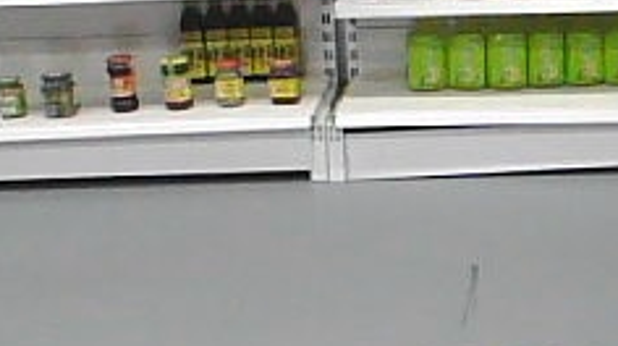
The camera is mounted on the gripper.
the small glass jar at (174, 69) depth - 319 centimeters
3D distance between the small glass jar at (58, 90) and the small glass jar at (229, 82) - 41 centimeters
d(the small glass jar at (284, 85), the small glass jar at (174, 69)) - 27 centimeters
